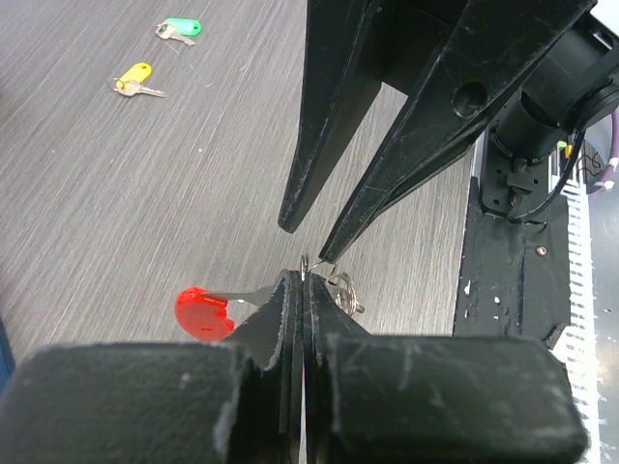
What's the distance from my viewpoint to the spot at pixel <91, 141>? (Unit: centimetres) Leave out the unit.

40.1

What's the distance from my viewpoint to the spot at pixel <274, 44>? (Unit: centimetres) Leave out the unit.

48.2

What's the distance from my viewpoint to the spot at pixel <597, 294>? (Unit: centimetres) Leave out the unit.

36.1

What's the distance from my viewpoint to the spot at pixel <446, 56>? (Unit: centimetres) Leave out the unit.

9.7

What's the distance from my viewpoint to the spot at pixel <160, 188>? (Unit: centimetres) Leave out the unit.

38.2

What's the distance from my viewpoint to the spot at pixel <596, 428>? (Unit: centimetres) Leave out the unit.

30.9

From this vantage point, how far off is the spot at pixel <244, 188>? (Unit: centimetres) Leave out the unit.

38.8

